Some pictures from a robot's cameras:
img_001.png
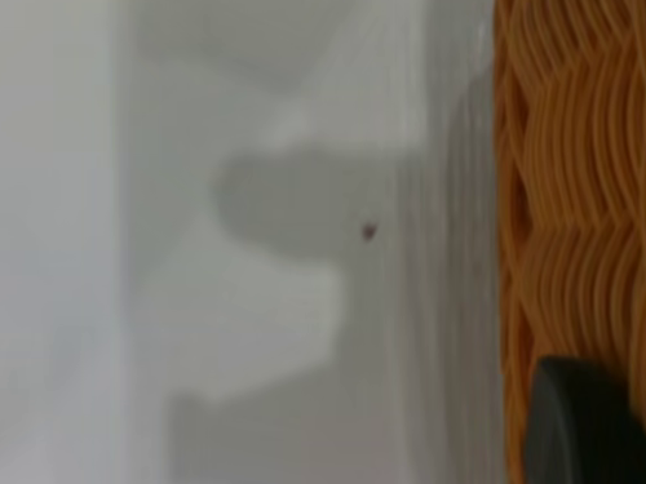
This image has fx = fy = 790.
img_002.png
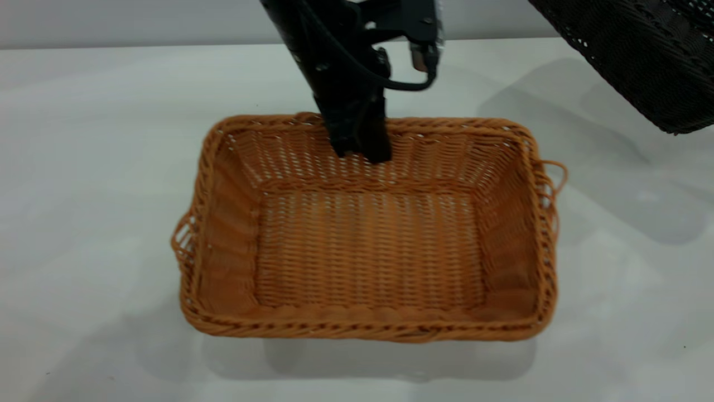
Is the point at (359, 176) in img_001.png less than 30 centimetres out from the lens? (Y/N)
Y.
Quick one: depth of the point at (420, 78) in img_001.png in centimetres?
24.2 centimetres.
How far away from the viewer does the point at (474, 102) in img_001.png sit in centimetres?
24.1 centimetres.
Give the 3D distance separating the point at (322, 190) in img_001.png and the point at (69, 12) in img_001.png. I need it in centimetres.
9.5 centimetres.
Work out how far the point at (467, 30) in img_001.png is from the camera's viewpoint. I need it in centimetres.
24.1 centimetres.
